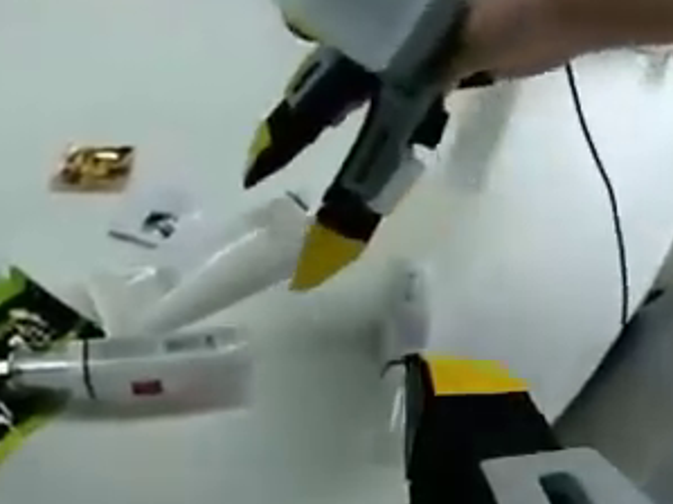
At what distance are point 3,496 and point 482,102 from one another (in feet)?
1.44

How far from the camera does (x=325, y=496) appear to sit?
229mm

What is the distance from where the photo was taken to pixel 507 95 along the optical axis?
1.250 ft

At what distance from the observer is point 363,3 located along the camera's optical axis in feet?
0.60

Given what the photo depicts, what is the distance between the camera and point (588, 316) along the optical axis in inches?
13.72

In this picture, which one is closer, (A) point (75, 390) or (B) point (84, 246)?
(A) point (75, 390)

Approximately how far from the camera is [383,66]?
0.21m

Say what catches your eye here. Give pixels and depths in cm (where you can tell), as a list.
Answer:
- white tube (241, 255): 33.3 cm
- small clear bottle (397, 327)
- white bottle (140, 372): 22.7 cm
- white table (140, 55): 53.5 cm

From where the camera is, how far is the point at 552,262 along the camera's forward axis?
38.8 centimetres

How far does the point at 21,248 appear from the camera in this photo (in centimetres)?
28.9

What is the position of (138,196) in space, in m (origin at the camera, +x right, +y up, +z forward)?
(-0.156, 0.042, 0.354)

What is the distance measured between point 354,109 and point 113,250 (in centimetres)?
19.2

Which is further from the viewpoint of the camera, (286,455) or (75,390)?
(286,455)

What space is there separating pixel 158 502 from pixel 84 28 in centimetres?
66.5

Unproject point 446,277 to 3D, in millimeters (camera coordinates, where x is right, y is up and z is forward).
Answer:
(84, -22, 356)

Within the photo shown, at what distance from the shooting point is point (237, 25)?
25.68 inches

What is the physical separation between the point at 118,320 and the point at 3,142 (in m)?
0.25
